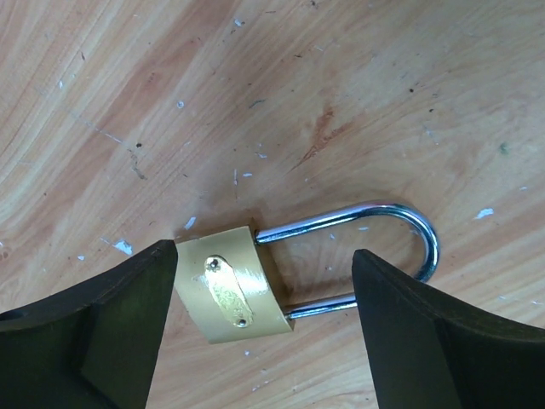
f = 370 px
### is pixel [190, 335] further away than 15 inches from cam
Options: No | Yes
No

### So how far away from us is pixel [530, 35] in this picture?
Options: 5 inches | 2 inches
5 inches

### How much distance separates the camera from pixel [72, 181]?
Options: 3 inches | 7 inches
7 inches

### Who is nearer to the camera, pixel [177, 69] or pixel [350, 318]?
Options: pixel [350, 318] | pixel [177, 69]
pixel [177, 69]

